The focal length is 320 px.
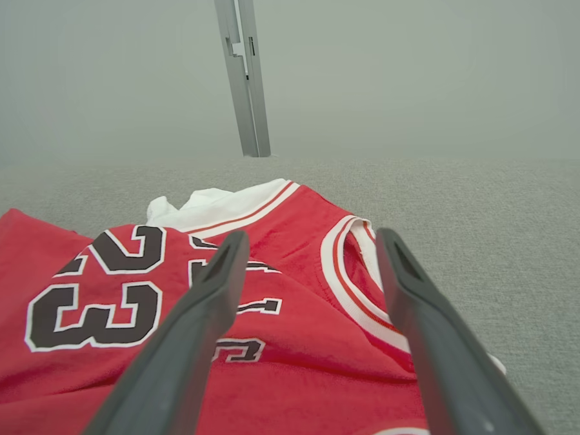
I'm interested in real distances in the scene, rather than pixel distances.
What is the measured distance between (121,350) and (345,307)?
0.459 ft

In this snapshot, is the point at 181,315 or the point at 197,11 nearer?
the point at 181,315

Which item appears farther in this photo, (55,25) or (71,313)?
(55,25)

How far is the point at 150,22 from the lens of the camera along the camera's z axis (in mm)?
670

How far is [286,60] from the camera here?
668 mm

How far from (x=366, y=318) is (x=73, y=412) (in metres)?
0.173

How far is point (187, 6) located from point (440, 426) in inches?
30.89

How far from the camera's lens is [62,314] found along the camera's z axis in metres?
0.204

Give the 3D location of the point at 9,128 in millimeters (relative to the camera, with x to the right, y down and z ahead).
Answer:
(-784, -250, 882)

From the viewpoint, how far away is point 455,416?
56 millimetres

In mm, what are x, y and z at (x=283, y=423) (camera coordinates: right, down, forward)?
(-3, 104, 162)

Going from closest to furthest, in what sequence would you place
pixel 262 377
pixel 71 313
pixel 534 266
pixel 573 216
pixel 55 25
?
pixel 262 377, pixel 71 313, pixel 534 266, pixel 573 216, pixel 55 25

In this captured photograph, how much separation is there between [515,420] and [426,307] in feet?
0.086

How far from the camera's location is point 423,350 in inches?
2.72

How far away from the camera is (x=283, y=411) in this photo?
6.55 inches

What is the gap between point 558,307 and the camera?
0.211 m

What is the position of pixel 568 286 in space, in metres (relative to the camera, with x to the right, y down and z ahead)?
(0.205, 0.051, 0.225)

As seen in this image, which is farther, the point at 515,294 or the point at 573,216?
the point at 573,216

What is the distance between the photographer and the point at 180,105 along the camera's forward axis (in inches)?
30.10

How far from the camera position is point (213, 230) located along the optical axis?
0.973 ft

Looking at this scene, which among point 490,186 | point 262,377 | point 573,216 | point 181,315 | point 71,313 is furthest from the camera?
point 490,186

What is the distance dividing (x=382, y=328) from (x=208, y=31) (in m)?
0.692

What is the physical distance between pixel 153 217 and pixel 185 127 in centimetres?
53.7
